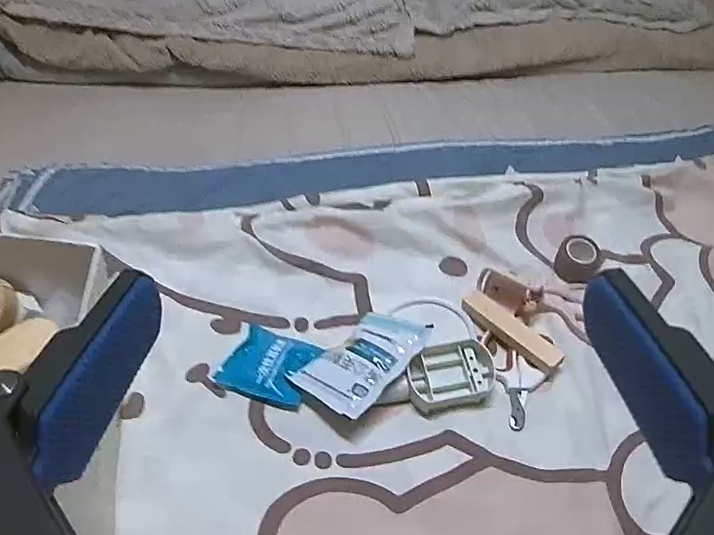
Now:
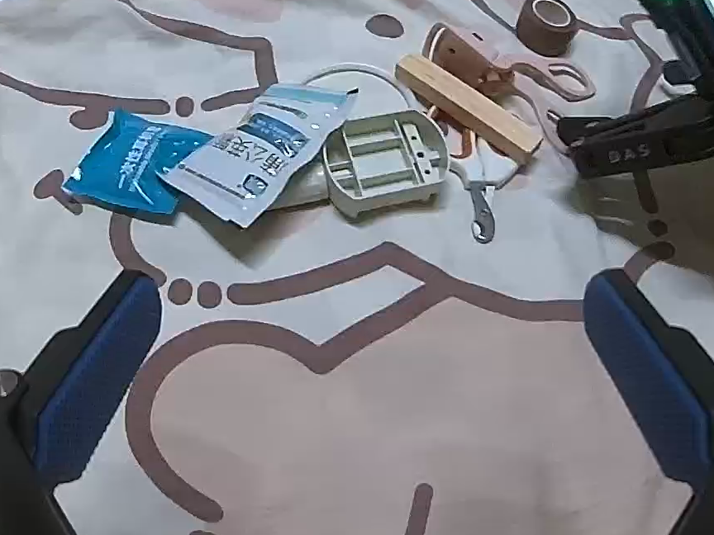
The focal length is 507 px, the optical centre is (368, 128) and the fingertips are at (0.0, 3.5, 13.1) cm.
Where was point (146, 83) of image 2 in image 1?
[270, 302]
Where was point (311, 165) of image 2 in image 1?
[398, 378]
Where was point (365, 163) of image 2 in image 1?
[436, 376]
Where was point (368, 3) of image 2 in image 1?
[441, 247]
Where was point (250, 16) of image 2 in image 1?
[350, 255]
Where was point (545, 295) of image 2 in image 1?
[556, 466]
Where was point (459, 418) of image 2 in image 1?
out of view
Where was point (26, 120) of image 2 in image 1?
[174, 320]
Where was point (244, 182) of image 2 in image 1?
[352, 388]
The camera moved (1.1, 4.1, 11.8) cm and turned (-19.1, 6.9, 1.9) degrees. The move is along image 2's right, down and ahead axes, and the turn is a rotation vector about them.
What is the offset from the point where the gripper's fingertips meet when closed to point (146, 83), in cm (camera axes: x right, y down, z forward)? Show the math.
In image 1: (270, 302)
Lens distortion: too large to triangulate
Depth ≈ 29.8 cm
Right of the camera ≈ -14.0 cm
Down from the camera ≈ -2.8 cm
From the fingertips = (right, down, depth) - fingertips = (-14.0, -2.8, 29.8) - (0.0, 3.5, 13.1) = (-14.0, -6.3, 16.7) cm
Between the fingers? no
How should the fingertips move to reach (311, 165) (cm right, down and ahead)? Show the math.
In image 1: (398, 378)
Lens distortion: too large to triangulate
Depth ≈ 24.8 cm
Right of the camera = (x - centre x) · depth / focal length = (311 - 368) · 24.8 / 507 = -2.8 cm
Down from the camera = (y - centre y) · depth / focal length = (165 - 128) · 24.8 / 507 = 1.8 cm
From the fingertips = (right, down, depth) - fingertips = (-2.8, 1.8, 24.8) - (0.0, 3.5, 13.1) = (-2.8, -1.7, 11.7) cm
Between the fingers? no
